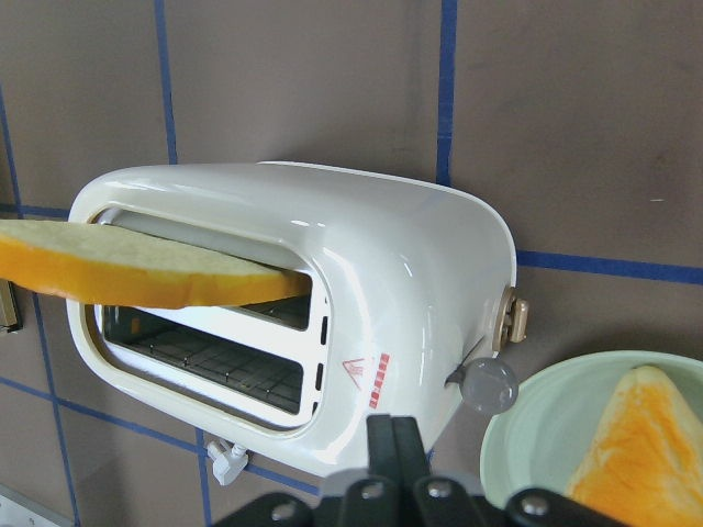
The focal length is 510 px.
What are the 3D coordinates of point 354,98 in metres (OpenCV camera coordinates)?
(0.000, -0.117, 0.360)

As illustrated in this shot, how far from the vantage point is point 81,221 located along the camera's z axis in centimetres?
27.3

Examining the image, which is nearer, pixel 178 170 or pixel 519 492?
pixel 519 492

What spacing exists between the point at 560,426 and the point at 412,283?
0.702 ft

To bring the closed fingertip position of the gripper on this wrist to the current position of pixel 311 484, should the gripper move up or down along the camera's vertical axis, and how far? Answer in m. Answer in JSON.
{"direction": "down", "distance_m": 0.148}

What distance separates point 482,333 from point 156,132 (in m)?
0.342

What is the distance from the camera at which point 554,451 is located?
1.160ft

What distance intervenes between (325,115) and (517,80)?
5.35 inches

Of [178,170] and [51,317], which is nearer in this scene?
[178,170]

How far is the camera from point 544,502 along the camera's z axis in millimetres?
104

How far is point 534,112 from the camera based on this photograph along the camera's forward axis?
0.310 metres

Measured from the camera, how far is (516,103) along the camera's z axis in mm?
314

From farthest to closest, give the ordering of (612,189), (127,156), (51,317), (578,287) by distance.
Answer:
1. (51,317)
2. (127,156)
3. (578,287)
4. (612,189)

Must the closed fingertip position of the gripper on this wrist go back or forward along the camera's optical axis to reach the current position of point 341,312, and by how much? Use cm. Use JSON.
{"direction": "forward", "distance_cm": 4.9}

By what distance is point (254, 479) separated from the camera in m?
0.506

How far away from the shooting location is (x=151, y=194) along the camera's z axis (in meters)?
0.252

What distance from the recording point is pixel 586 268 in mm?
318

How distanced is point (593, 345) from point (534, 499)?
0.823 feet

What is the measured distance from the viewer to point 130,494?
61.0cm

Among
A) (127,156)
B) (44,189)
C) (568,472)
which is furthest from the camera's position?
(44,189)

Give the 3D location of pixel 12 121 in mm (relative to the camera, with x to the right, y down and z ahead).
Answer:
(-361, -151, 538)

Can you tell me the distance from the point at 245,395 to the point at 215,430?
0.088 ft

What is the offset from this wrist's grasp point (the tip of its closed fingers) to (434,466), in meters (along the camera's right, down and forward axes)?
(0.052, 0.103, 0.246)

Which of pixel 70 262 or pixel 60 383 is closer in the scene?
pixel 70 262

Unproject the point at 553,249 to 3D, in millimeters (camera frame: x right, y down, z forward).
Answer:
(126, -9, 324)

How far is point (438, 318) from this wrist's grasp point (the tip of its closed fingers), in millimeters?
61

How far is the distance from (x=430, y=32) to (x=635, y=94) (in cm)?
12.8
